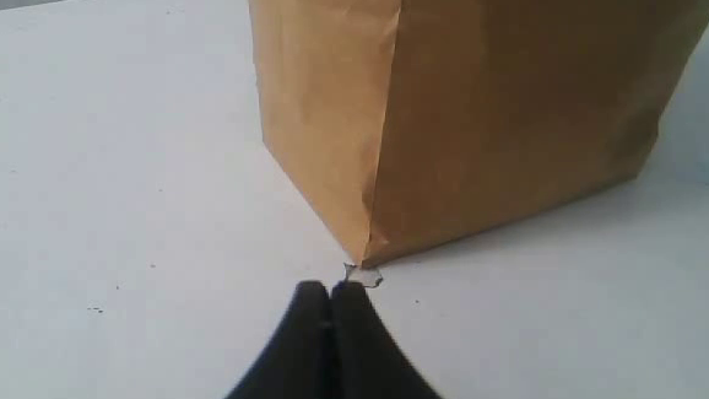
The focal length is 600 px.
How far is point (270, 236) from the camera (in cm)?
34.3
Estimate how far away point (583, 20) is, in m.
0.266
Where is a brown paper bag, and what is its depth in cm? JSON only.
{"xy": [471, 59], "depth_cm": 25.7}
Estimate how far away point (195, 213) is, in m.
0.364
